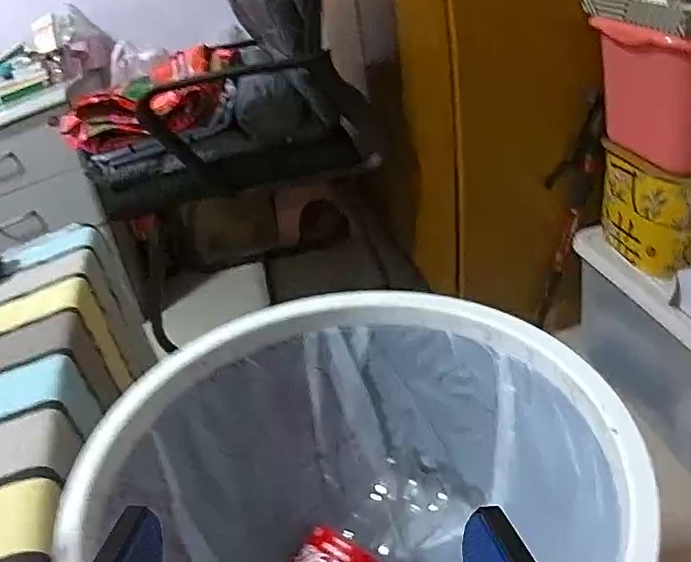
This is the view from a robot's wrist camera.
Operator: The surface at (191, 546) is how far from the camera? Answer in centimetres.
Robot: ~25.7 centimetres.
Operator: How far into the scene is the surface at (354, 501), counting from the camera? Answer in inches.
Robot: ~12.7 inches.
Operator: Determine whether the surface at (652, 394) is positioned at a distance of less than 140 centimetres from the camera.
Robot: Yes.
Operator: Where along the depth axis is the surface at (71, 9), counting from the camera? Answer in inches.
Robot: ~46.9 inches.
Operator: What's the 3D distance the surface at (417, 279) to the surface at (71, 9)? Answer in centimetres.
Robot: ~112.4 centimetres.
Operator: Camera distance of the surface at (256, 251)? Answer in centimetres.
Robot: ~137.6 centimetres.
